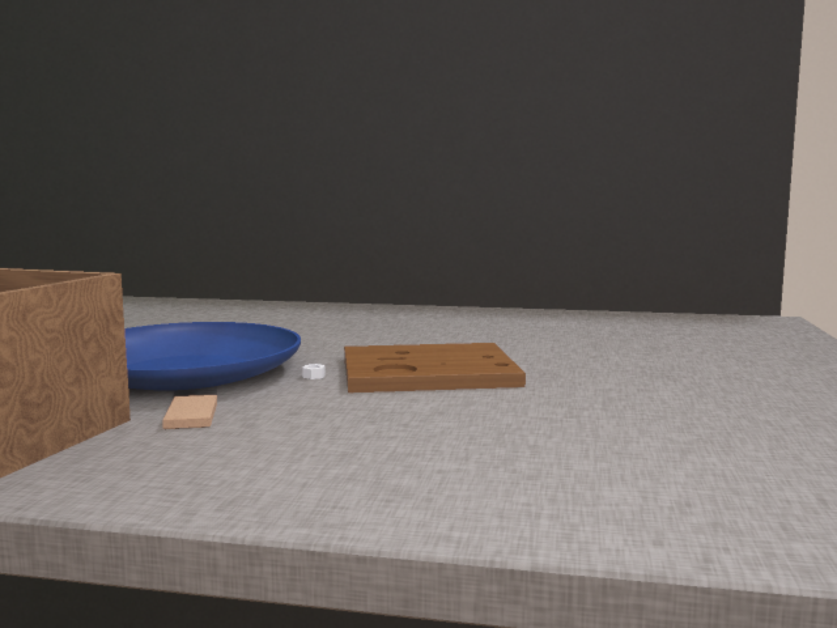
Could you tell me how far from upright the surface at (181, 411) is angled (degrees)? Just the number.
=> 89
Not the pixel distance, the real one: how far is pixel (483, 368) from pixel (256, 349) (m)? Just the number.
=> 0.212
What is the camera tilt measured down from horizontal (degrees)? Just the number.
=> 10
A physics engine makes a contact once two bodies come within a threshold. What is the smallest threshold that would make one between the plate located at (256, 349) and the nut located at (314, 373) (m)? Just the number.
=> 0.013
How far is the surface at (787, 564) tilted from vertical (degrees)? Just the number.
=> 90
